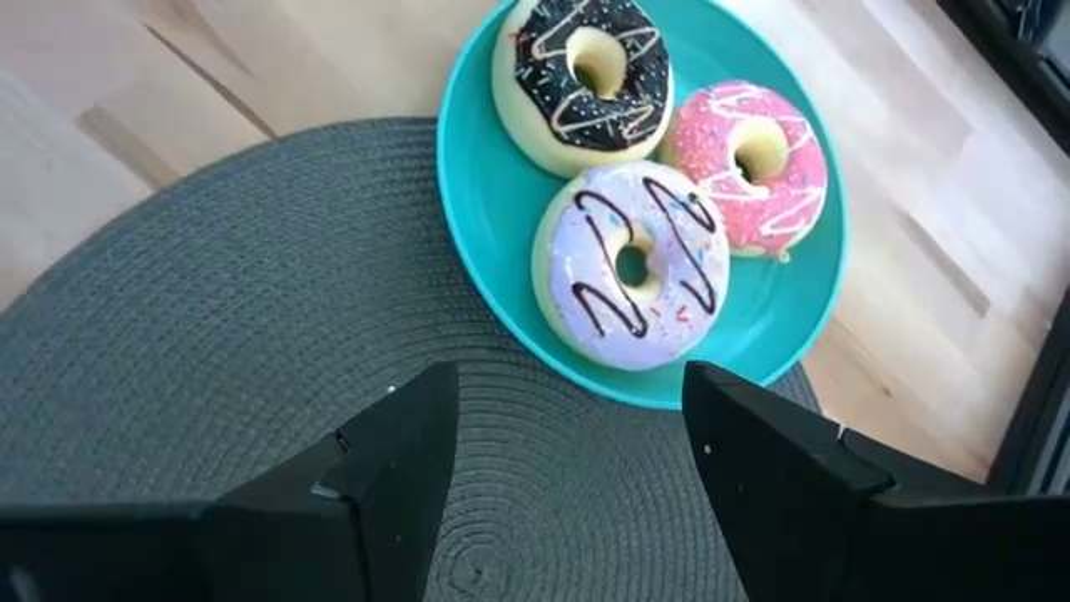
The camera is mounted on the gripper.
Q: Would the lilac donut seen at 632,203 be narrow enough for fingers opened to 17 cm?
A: yes
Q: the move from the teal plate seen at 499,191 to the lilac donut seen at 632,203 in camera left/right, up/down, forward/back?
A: 5.3 cm right / 0.9 cm down / 2.5 cm back
